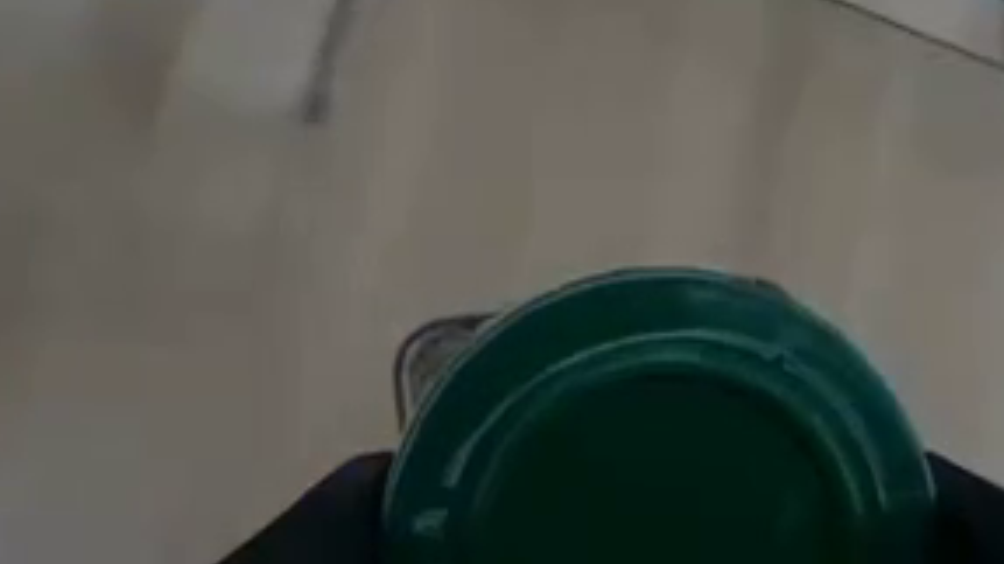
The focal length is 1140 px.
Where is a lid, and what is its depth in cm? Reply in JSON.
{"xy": [659, 499], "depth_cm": 8.7}
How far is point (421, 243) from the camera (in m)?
0.234
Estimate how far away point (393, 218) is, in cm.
23.4
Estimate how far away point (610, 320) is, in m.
0.088
